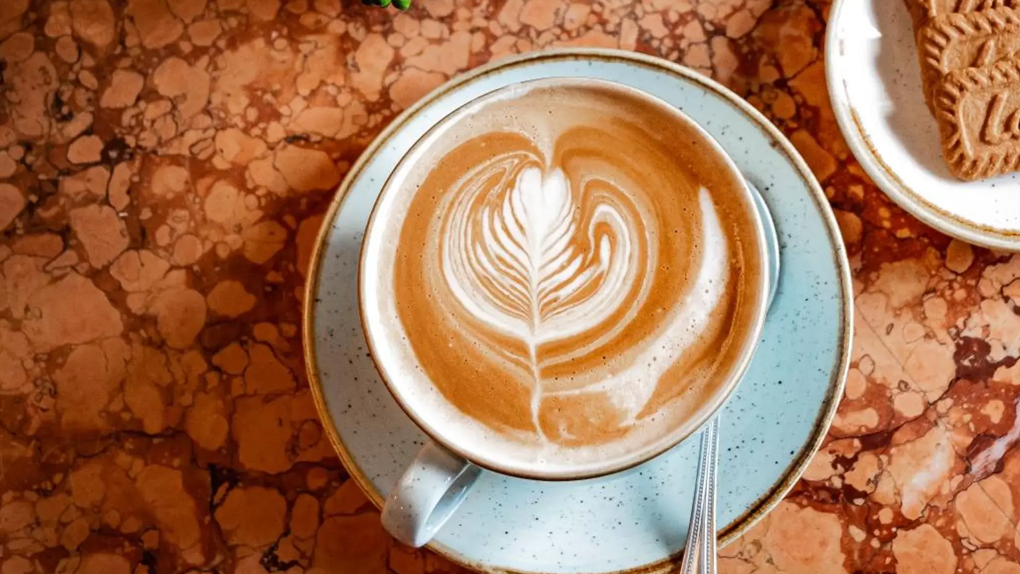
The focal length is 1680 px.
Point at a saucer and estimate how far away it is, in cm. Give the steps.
Pixel: (659, 484)
Edge pixels: (322, 422), (850, 302)
Apparent size = sqrt((850 - 322)^2 + (422 - 302)^2) = 541 px
Physical size: about 15.7 cm
Depth = focal length * physical size / apparent size = 1680 * 15.7 / 541 = 48.8 cm
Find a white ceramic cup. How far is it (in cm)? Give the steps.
Pixel: (419, 392)
Edge pixels: (384, 525), (668, 108)
Apparent size = sqrt((668 - 384)^2 + (525 - 108)^2) = 505 px
Physical size: about 13.3 cm
Depth = focal length * physical size / apparent size = 1680 * 13.3 / 505 = 44.2 cm
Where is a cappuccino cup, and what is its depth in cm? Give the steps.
Pixel: (559, 290)
Edge pixels: (385, 525), (692, 122)
Apparent size = sqrt((692 - 385)^2 + (525 - 122)^2) = 507 px
Physical size: about 13.6 cm
Depth = focal length * physical size / apparent size = 1680 * 13.6 / 507 = 45.1 cm
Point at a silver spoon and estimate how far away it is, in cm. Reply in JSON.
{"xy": [701, 534], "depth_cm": 47.6}
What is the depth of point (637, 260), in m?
0.454
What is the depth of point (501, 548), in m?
0.478
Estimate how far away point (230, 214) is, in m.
0.536
